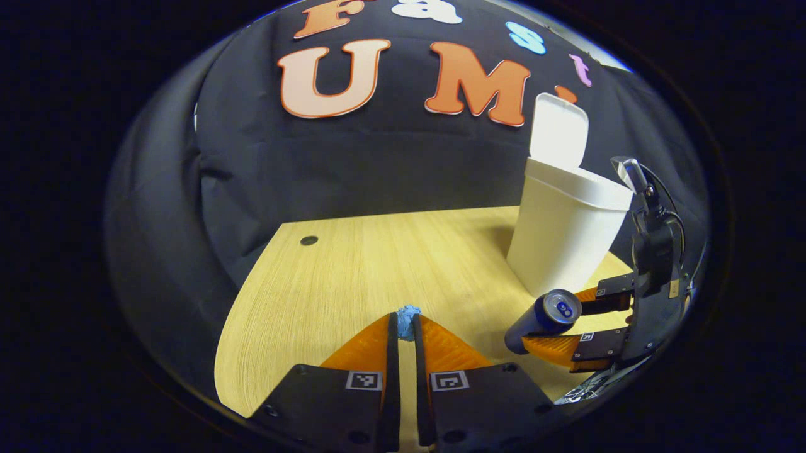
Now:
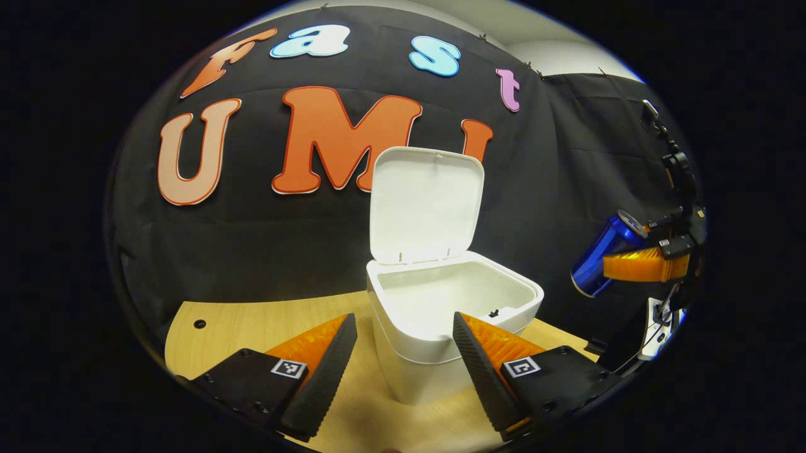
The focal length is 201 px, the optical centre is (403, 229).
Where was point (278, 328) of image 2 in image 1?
[405, 235]
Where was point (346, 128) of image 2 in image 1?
[482, 75]
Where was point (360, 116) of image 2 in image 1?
[489, 69]
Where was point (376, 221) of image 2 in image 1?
[533, 136]
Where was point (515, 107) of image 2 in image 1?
[588, 83]
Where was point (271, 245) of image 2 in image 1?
[413, 155]
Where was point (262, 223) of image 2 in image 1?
[410, 135]
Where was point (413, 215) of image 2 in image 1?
[551, 138]
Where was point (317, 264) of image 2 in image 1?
[448, 178]
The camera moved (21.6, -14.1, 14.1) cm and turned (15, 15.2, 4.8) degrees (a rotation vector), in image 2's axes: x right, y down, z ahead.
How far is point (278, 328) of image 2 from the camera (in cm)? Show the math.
Same point in image 1: (405, 235)
Lens distortion: too large to triangulate
Estimated depth ≈ 41.3 cm
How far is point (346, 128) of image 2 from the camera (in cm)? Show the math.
Same point in image 1: (482, 75)
Lens distortion: too large to triangulate
Estimated depth ≈ 44.3 cm
